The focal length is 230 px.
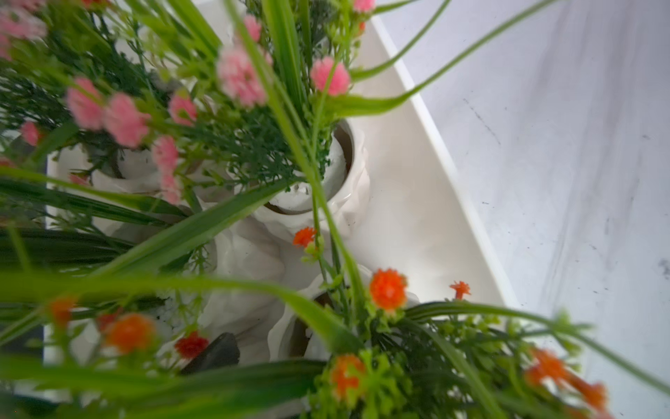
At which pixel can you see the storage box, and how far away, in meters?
[402, 203], 0.203 meters

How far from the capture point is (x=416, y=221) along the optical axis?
19.3cm

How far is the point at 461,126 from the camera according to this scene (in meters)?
0.225

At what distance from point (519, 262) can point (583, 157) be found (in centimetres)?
11.2

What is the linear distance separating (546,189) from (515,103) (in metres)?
0.084

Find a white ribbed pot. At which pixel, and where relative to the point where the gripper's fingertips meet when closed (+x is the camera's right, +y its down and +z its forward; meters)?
(348, 188), offset (0.002, -0.062, 0.037)

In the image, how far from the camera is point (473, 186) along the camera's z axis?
0.210 metres

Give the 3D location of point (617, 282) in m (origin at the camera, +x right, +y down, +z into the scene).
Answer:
(0.216, 0.054, 0.186)

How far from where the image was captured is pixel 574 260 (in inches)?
7.53

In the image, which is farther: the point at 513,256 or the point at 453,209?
the point at 513,256

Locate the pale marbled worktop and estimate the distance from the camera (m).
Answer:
(580, 162), 0.210 m

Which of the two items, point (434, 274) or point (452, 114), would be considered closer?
point (434, 274)

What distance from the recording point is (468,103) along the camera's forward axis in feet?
0.755

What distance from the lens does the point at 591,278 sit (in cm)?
18.7

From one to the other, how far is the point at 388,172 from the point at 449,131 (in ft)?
0.239

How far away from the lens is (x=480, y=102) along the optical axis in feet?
0.753

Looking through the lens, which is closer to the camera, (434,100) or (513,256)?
(513,256)

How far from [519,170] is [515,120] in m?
0.048

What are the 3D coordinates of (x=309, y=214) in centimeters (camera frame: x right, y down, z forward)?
(-2.0, 0.2, 13.4)

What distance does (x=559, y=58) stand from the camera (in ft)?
0.779
